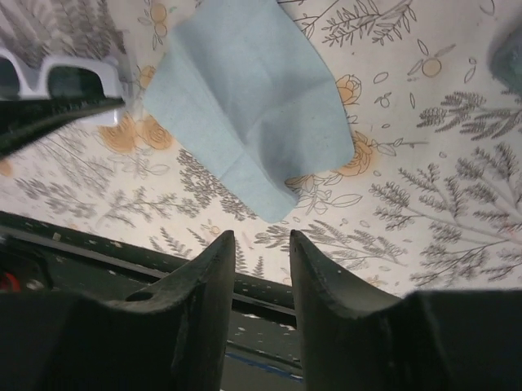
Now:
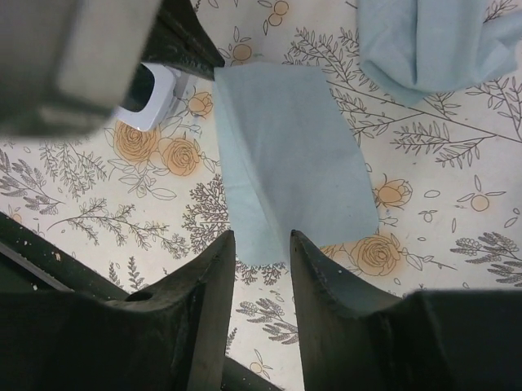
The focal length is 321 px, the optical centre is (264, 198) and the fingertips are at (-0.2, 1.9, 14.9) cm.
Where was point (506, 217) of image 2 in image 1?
[464, 71]
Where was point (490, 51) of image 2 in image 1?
out of view
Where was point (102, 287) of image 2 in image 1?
[154, 256]
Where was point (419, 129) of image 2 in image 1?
[345, 15]
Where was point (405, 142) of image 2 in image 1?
[337, 35]
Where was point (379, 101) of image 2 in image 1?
[297, 3]
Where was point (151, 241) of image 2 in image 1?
[168, 210]
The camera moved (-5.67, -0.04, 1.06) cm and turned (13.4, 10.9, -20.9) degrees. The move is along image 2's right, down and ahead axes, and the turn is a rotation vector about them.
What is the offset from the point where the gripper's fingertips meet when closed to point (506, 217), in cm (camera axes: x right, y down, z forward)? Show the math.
In image 1: (464, 71)
Lens distortion: small
Without the rotation = (464, 71) rotated by (-13.4, -10.9, 20.9) degrees = (397, 216)
Disparity in x = 397 - 506 = -109 px
Pixels from centre = 397 - 264 = 133 px
Depth = (focal length * move right - pixels from centre * move ahead) / disparity = (321 * (-5.67) - 133 * 1.06) / (-109) = (-1820.07 - 140.98) / (-109) = -1961.05 / (-109) = 18.0 cm
Right of the camera ≈ 13.8 cm
Down from the camera ≈ 1.1 cm
Offset = (right, down, depth) - fingertips = (13.8, 1.1, 18.0) - (-0.2, 1.9, 14.9) = (14.0, -0.8, 3.1) cm
Between the fingers? no
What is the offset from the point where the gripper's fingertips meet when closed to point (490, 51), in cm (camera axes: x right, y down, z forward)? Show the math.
In image 1: out of view, so can't triangulate
Estimated depth ≈ 16.4 cm
Right of the camera ≈ 11.8 cm
Down from the camera ≈ -7.7 cm
Offset = (right, down, depth) - fingertips = (11.8, -7.7, 16.4) - (-0.2, 1.9, 14.9) = (12.0, -9.6, 1.5) cm
Between the fingers? no
